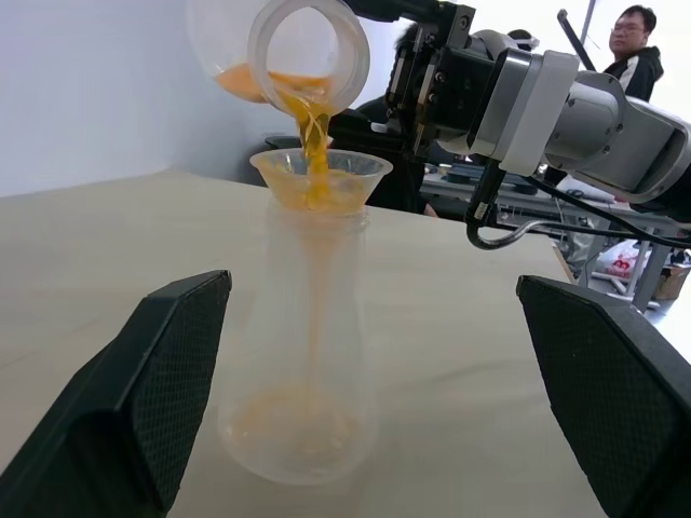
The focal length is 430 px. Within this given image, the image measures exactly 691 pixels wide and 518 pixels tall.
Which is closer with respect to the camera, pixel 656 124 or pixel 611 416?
pixel 611 416

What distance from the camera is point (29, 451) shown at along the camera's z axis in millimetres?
54

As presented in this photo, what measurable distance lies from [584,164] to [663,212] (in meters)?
0.086

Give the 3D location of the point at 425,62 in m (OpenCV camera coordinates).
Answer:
(0.037, -0.090, 0.192)

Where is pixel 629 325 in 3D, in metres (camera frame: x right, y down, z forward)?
(0.047, 0.011, 0.069)

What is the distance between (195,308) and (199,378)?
13 millimetres

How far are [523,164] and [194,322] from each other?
0.171 m

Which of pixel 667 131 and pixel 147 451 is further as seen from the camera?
pixel 667 131

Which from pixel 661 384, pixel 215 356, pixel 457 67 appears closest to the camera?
pixel 661 384

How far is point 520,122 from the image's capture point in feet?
0.617

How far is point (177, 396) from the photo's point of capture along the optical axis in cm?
7.0

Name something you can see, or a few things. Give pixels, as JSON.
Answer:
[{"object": "person", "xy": [636, 38]}, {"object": "clear funnel", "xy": [322, 174]}]

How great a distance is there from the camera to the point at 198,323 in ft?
0.265

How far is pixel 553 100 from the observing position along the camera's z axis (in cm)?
18.2

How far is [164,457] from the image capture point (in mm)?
66

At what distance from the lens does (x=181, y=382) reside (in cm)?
7.2

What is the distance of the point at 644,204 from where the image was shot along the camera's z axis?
268 millimetres
